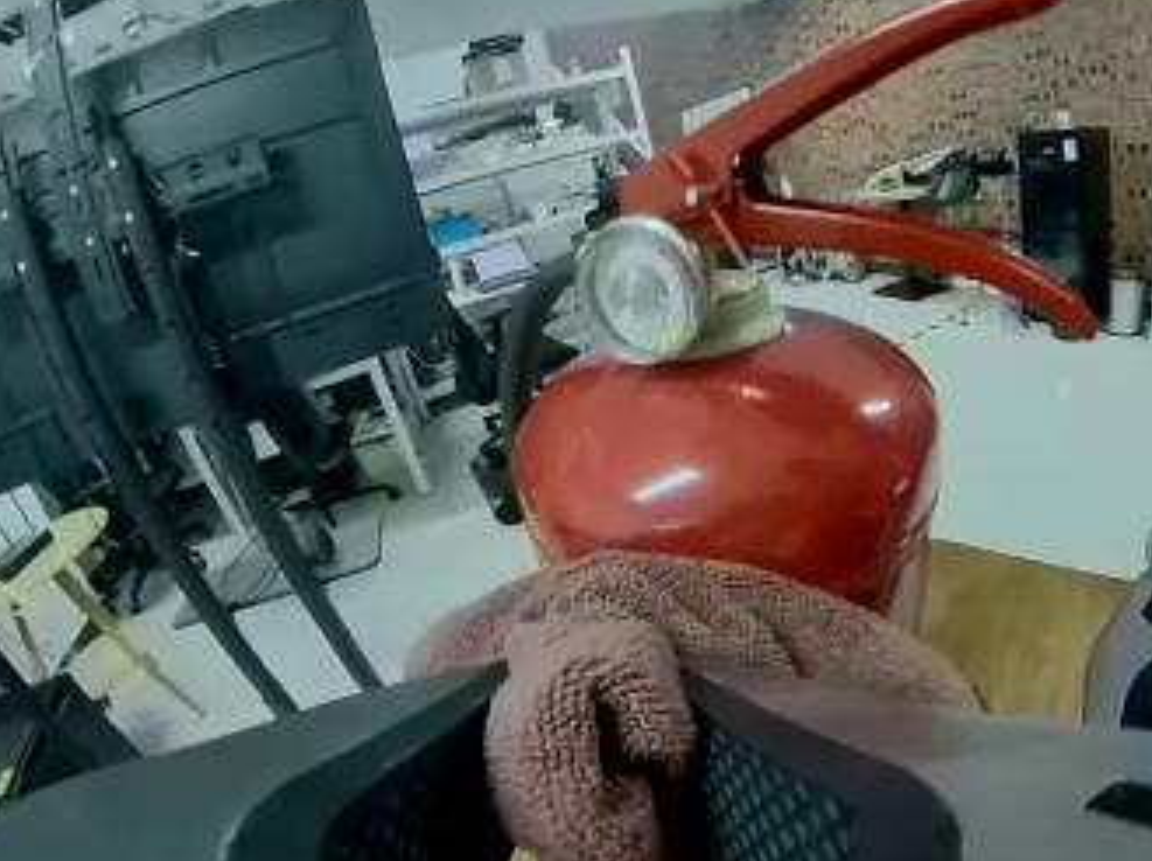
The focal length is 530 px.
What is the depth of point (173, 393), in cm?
80.6
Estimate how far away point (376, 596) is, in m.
1.81
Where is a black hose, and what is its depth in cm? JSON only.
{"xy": [519, 334], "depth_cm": 19.8}
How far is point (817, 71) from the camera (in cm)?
9.6
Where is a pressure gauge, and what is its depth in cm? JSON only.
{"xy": [646, 288], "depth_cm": 12.0}
